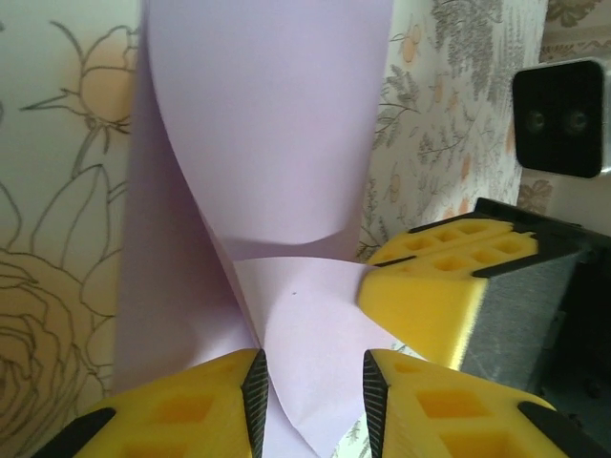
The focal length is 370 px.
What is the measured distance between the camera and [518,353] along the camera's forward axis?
0.12 meters

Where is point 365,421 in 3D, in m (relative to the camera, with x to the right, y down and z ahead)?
(0.031, 0.105, 0.202)

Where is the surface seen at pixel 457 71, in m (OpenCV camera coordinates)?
(0.091, -0.097, 0.226)

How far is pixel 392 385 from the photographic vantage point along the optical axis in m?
0.07

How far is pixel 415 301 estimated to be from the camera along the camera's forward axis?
4.73 inches

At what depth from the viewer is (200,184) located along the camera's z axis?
8.8cm

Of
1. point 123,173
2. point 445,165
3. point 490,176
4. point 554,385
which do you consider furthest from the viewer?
point 490,176

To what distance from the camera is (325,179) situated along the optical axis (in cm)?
12.9

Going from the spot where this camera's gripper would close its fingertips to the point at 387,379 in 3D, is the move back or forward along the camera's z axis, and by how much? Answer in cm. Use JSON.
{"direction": "back", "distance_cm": 2.0}

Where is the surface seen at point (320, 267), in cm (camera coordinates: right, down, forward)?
(0.4, 1.2, 12.2)

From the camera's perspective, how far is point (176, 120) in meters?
0.08

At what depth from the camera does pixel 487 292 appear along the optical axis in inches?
4.36

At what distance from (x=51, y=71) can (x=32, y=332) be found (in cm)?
4.5

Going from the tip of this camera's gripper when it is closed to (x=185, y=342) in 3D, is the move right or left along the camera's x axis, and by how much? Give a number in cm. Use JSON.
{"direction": "left", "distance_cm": 3.3}

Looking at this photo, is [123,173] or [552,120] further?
[552,120]

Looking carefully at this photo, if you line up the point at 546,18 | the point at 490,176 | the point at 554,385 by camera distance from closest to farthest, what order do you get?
the point at 554,385
the point at 490,176
the point at 546,18

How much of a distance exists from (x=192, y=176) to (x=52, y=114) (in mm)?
30

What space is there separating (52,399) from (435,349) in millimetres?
102

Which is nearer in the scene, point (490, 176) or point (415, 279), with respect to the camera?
point (415, 279)

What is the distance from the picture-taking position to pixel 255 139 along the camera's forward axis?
0.327 ft

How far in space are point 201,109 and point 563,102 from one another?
0.13m

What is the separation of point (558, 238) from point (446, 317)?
53 mm

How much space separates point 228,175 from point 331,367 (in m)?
0.09

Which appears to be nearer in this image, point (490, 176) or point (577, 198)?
point (577, 198)

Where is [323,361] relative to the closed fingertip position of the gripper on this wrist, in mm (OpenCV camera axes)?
(4, 16, 49)

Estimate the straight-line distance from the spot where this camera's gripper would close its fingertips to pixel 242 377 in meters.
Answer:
0.02

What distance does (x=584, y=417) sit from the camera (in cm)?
12.7
